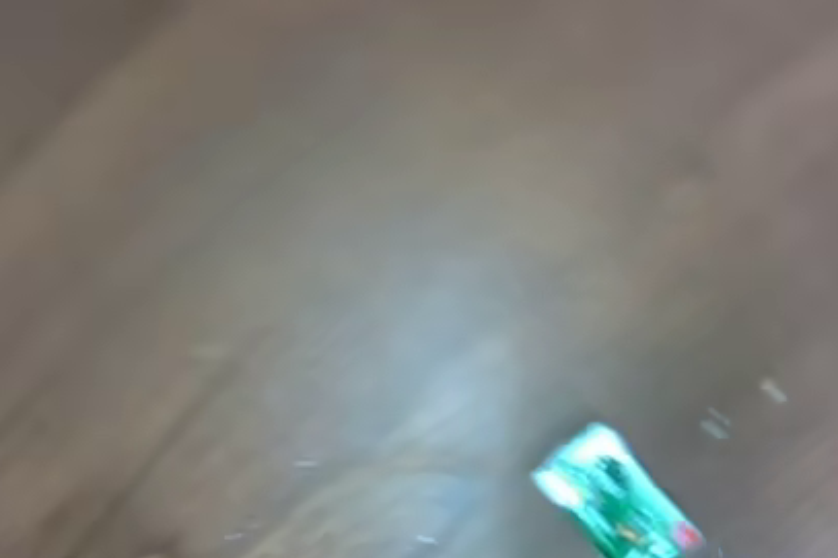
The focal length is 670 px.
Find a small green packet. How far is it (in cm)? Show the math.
Location: (616, 507)
Edge pixels: (586, 534), (651, 479)
Size in pixels = √((651 - 586)² + (534 - 479)²) = 85 px
Real size ≈ 5.1 cm
Distance = focal length × real size / size in pixels = 670 × 5.1 / 85 = 40.2 cm
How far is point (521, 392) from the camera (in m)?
0.446
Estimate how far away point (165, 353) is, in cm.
50.2
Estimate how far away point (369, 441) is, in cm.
46.4
